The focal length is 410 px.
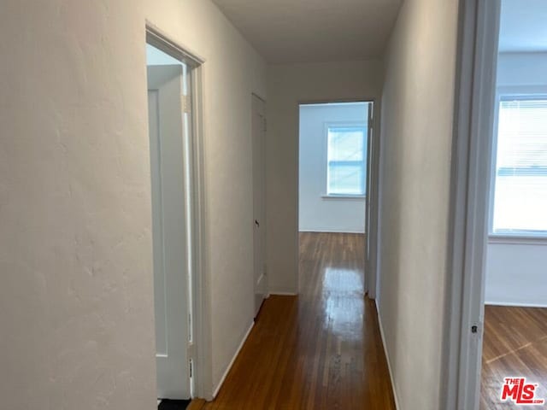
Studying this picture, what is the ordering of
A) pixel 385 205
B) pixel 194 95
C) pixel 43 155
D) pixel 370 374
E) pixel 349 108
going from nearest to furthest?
pixel 43 155, pixel 194 95, pixel 370 374, pixel 385 205, pixel 349 108

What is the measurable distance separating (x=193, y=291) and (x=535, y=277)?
3464 millimetres

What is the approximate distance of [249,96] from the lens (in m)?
3.42

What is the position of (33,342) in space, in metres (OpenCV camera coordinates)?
(-0.62, 0.36, 1.05)

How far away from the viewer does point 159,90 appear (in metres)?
2.29

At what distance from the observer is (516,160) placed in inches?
157

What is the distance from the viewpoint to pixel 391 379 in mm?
2693

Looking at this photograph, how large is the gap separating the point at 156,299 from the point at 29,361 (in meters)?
1.42

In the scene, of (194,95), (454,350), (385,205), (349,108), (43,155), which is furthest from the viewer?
(349,108)

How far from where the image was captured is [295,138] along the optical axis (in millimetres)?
4230

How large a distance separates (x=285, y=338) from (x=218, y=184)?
1.54 meters

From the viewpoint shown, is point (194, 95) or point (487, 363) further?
point (487, 363)

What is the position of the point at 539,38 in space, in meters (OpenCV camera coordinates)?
(2.18, -1.36, 3.32)

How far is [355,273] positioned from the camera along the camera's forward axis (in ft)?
17.3

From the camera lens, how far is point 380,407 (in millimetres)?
2445

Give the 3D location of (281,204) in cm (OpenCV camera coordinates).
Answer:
(9, 0, 434)

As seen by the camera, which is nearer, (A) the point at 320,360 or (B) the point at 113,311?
(B) the point at 113,311

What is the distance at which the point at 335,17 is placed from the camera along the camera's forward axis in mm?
2709

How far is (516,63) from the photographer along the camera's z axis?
3.87 m

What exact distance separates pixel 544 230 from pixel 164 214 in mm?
3668

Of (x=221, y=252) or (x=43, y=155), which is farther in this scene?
(x=221, y=252)

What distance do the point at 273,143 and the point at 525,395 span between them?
2.98m

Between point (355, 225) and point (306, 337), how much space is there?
481 cm
